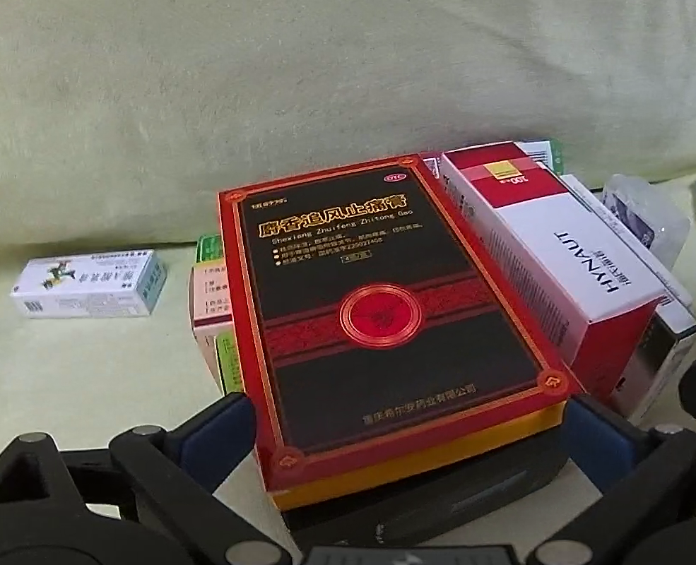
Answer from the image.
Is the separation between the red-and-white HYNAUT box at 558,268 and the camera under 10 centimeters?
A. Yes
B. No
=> B
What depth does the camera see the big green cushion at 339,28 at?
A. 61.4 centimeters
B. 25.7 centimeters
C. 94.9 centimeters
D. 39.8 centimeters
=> B
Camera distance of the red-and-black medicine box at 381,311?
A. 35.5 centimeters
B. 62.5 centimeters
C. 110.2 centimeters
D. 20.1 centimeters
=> D
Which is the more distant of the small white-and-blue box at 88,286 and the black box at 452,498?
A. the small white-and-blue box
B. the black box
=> A
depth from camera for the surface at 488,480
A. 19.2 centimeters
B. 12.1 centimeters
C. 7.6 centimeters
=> A
